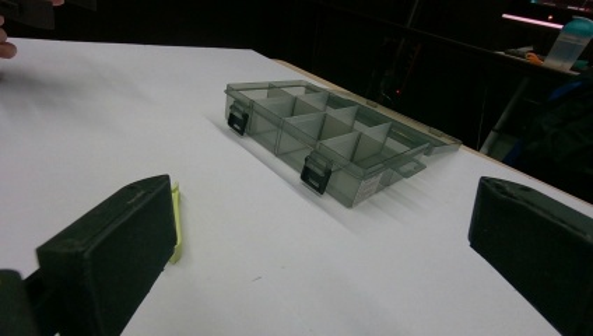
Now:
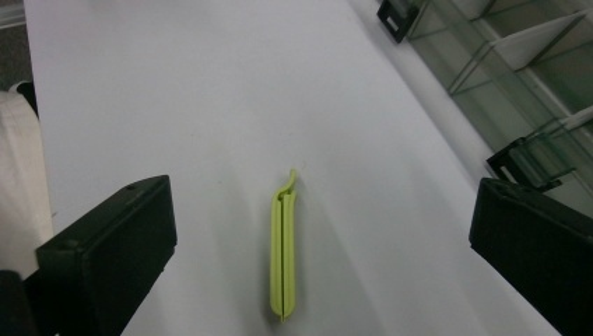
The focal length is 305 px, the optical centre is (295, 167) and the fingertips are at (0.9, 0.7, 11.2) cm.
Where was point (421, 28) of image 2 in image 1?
[255, 127]
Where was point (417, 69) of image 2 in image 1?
[256, 147]
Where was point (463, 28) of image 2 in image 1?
[283, 125]
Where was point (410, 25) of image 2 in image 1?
[246, 124]
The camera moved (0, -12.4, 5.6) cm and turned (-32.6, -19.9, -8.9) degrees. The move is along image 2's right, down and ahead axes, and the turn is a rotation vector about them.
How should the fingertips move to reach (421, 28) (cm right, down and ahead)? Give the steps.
Same point in image 1: (255, 127)
Lens distortion: small
Corrected for the turn = (255, 127) rotated by (32.6, 19.9, 8.9) degrees = (396, -93)
Shift in y = -93 − 28 = -121 px
Pixels from centre = -93 − 167 = -260 px
Depth = (focal length × move down − pixels from centre × move ahead) / shift = (305 × (-12.4) − (-260) × 5.6) / (-121) = (-3782 − (-1456)) / (-121) = -2326 / (-121) = 19.2 cm
Right of the camera = (x − centre x) × depth / focal length = (421 − 295) × 19.2 / 305 = 7.9 cm
Down from the camera = (y − centre y) × depth / focal length = (28 − 167) × 19.2 / 305 = -8.8 cm
From the fingertips = (right, down, depth) − fingertips = (7.9, -8.8, 19.2) − (0.9, 0.7, 11.2) = (7.0, -9.5, 8.0) cm
Would the fingertips close on that exact spot? no
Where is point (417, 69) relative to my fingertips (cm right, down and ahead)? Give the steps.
Same point in image 1: (256, 147)
Lens distortion: small
Corrected for the turn = (256, 147) rotated by (32.6, 19.9, 8.9) degrees = (391, -60)
Shift in y = -60 − 69 = -129 px
Pixels from centre = -60 − 167 = -227 px
Depth = (focal length × move down − pixels from centre × move ahead) / shift = (305 × (-12.4) − (-227) × 5.6) / (-129) = (-3782 − (-1271.2)) / (-129) = -2510.8 / (-129) = 19.5 cm
Right of the camera = (x − centre x) × depth / focal length = (417 − 295) × 19.5 / 305 = 7.8 cm
Down from the camera = (y − centre y) × depth / focal length = (69 − 167) × 19.5 / 305 = -6.3 cm
From the fingertips = (right, down, depth) − fingertips = (7.8, -6.3, 19.5) − (0.9, 0.7, 11.2) = (6.9, -7.0, 8.3) cm
Would the fingertips close on that exact spot? no
